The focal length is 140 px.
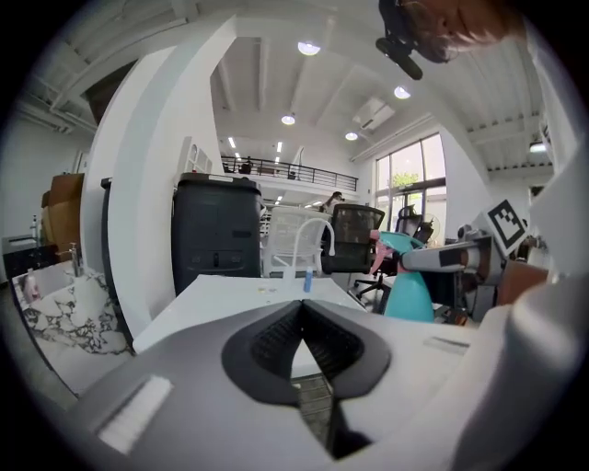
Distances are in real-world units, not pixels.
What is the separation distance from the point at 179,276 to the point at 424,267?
1.000 m

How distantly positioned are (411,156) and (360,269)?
213.66 inches

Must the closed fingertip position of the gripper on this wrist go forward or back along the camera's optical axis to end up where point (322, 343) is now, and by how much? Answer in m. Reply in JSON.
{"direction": "back", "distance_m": 0.028}

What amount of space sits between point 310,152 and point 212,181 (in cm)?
632.2

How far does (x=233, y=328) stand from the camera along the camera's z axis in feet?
0.200

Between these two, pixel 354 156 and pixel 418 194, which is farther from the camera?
pixel 354 156

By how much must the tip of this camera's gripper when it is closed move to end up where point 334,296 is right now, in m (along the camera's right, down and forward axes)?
(0.156, 0.225, 0.464)

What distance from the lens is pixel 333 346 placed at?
0.071 m

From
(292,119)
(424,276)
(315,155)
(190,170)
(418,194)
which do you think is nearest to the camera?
(424,276)

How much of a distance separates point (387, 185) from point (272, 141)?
523.4 centimetres

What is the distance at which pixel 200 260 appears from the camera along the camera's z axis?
68.6cm

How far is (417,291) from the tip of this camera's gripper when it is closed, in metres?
0.155

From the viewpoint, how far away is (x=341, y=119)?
4508 mm

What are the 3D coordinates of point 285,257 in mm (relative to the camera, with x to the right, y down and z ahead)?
(-93, 182, 1076)

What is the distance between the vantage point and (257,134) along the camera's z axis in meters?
4.965

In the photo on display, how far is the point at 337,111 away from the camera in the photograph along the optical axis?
417.7cm

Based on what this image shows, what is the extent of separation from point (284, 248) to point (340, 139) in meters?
7.083

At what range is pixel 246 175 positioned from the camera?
5372 mm

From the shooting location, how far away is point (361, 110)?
146.34 inches

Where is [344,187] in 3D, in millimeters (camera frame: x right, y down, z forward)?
(2343, -2341, 6524)

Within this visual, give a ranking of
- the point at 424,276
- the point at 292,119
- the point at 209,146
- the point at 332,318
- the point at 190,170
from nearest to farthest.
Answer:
the point at 332,318 < the point at 424,276 < the point at 190,170 < the point at 209,146 < the point at 292,119

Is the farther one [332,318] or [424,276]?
[424,276]

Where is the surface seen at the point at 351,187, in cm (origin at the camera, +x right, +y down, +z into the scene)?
(271.6, -238.6, 659.7)

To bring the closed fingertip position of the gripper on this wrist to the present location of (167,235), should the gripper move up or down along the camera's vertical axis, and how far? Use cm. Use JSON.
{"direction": "up", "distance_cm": 4.8}

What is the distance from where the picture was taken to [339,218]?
3.483 feet

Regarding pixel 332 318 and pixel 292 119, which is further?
pixel 292 119

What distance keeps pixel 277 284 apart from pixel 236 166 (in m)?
6.230
